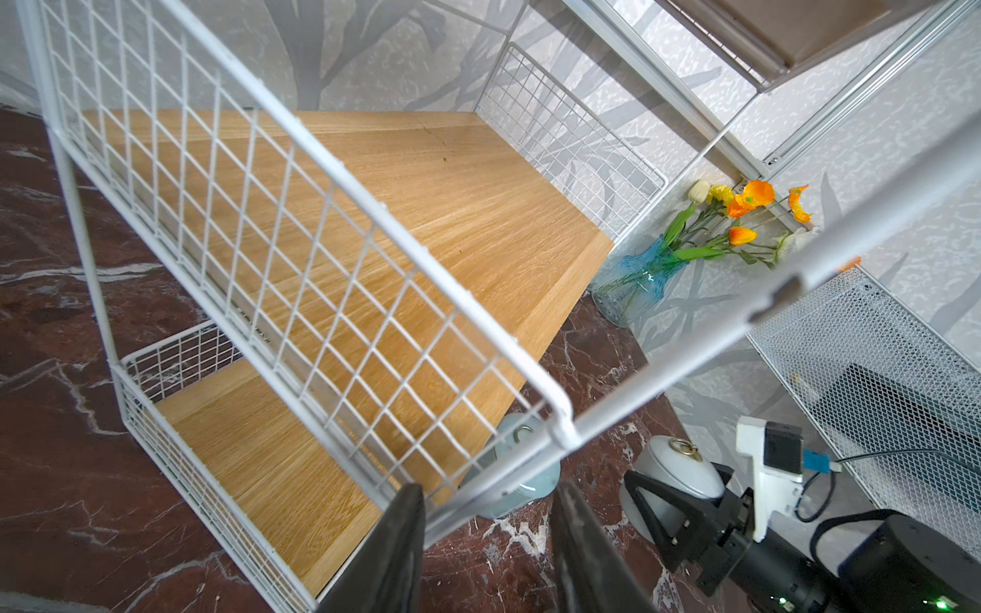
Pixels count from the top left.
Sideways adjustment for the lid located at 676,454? 19.3cm to the right
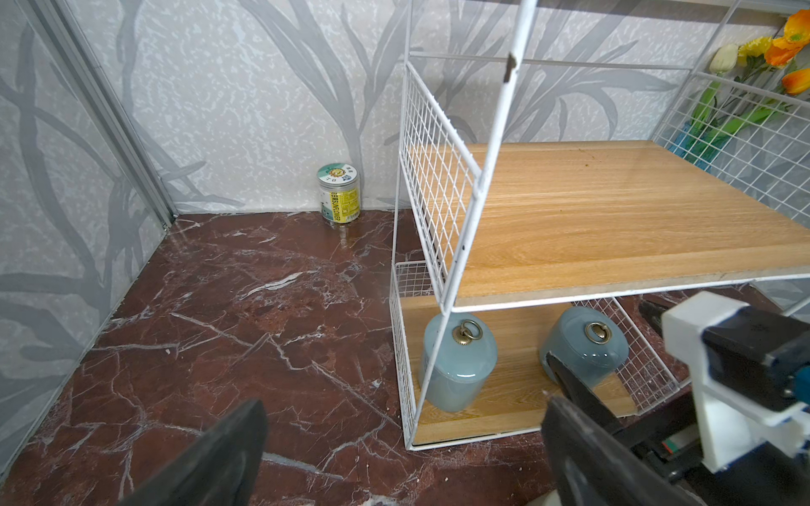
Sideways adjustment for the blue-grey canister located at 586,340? 20.9cm to the right
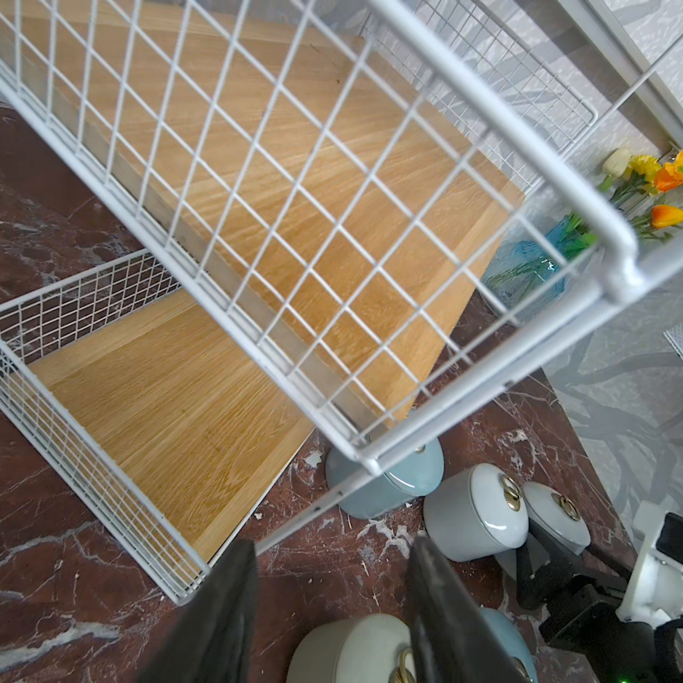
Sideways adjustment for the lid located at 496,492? 15.6cm to the right
